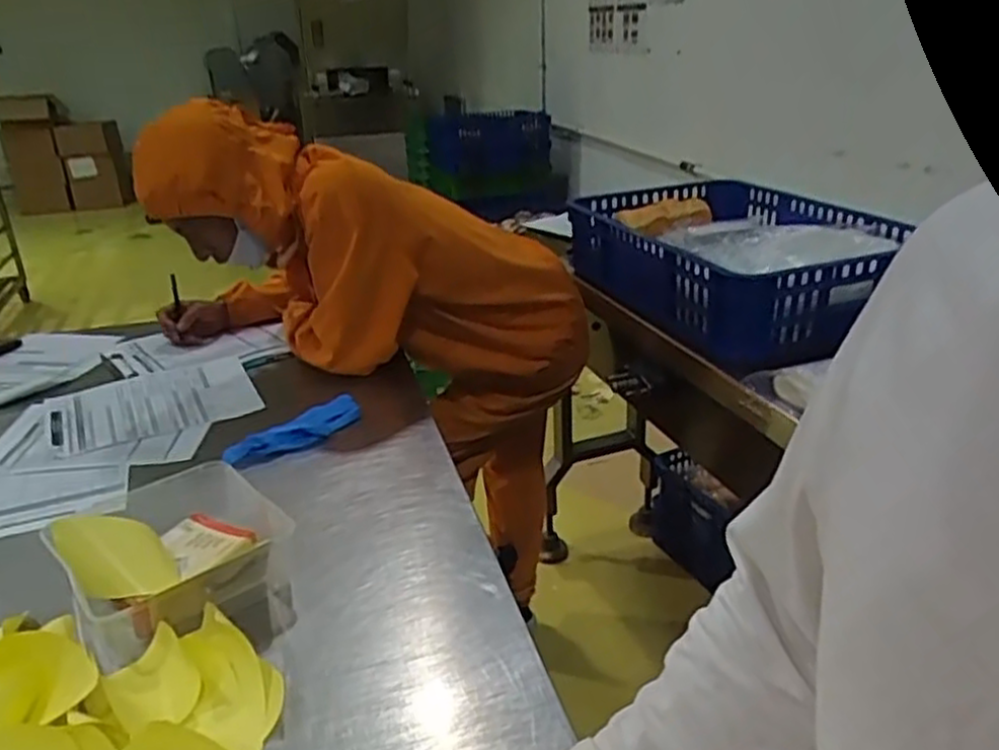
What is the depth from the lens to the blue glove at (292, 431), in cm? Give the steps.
Edges: (227, 463), (358, 406)
True span across the line of sight ≈ 19.7 cm
Span in the image = √((358 − 227)² + (463 − 406)²) = 143 px
Focal length ≈ 760 px
Distance from the camera = focal length × true span / span in the image = 760 × 19.7 / 143 = 104.7 cm
